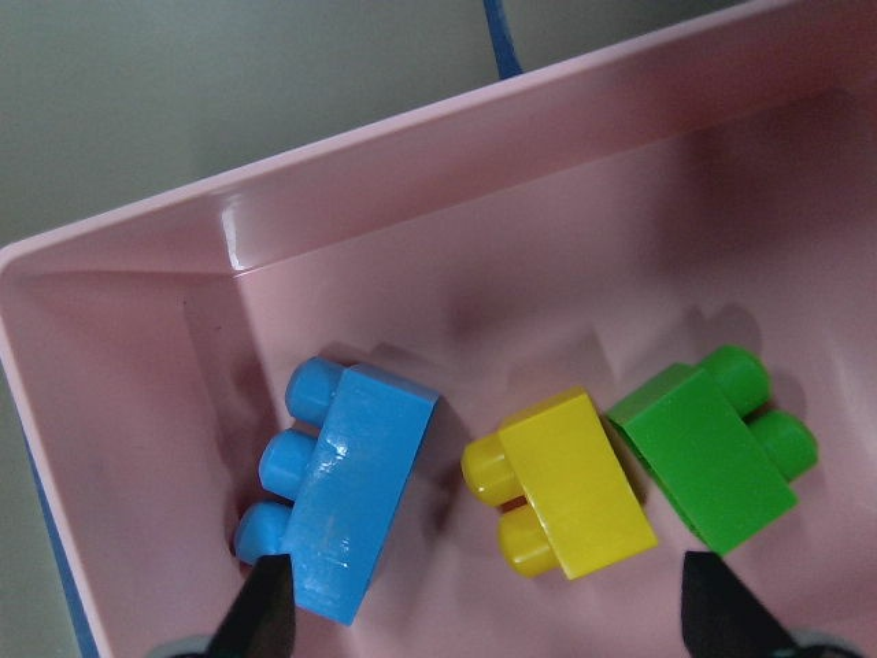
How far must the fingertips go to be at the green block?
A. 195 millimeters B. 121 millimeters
B

